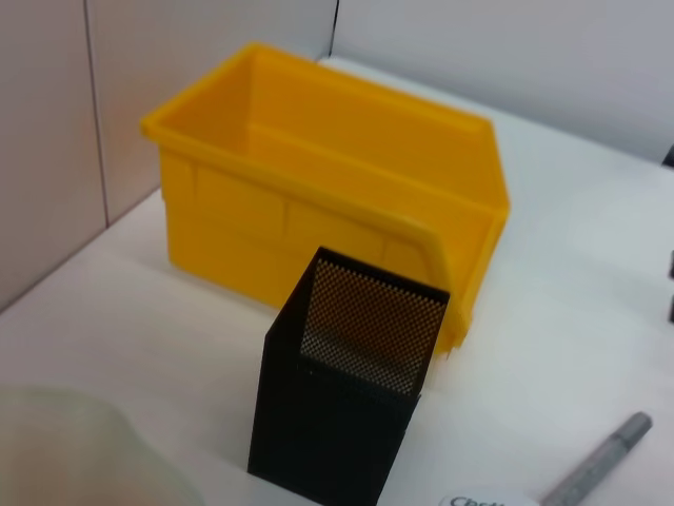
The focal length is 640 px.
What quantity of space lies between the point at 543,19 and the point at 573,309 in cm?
34.2

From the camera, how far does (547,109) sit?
0.729m

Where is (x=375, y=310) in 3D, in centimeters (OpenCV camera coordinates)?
(2.4, 2.9, 34.4)

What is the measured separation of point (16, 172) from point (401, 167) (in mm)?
254

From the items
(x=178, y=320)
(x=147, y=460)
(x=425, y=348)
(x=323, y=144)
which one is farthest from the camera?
(x=323, y=144)

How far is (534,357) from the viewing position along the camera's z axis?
450mm

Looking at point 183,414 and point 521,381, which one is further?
point 521,381

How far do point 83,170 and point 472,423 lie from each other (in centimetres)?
30.2

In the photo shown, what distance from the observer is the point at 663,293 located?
52.2 centimetres

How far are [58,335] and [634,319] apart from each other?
0.411m

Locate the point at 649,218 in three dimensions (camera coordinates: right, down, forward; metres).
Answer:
(0.294, -0.034, 0.598)

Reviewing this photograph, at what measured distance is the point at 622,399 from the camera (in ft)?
1.425

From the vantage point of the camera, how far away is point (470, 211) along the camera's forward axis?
0.467 meters

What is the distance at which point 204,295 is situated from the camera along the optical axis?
447mm

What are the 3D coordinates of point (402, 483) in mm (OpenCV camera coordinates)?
(41, 128, 364)

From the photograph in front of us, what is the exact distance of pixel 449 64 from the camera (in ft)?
2.417

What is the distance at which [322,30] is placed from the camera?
73.2cm

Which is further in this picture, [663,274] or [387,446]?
[663,274]

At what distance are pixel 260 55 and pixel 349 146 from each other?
0.091 meters

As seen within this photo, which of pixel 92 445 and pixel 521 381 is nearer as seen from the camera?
pixel 92 445

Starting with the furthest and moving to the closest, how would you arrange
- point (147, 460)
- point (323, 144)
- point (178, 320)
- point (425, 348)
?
point (323, 144) > point (178, 320) > point (425, 348) > point (147, 460)

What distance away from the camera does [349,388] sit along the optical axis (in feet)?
0.925

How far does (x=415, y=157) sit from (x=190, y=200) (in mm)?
166
